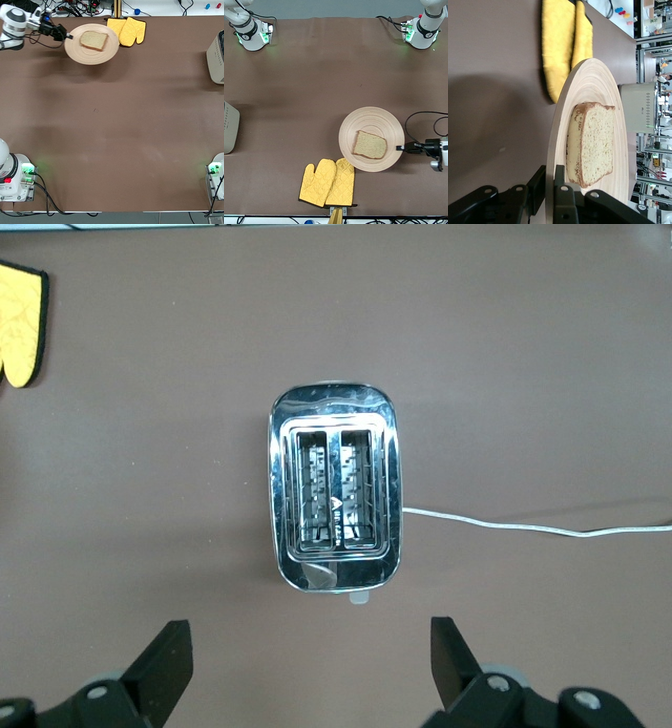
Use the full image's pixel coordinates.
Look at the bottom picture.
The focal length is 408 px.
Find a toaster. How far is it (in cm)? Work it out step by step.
Location: (335, 486)
Edges: (328, 382), (342, 592)
Span in the image = sqrt((342 - 328)^2 + (592 - 382)^2) = 210 px
True span: about 24.8 cm
Distance = focal length * true span / span in the image = 408 * 24.8 / 210 = 48.2 cm
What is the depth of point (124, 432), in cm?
64.1
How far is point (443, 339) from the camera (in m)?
0.649
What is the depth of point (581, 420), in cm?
66.0
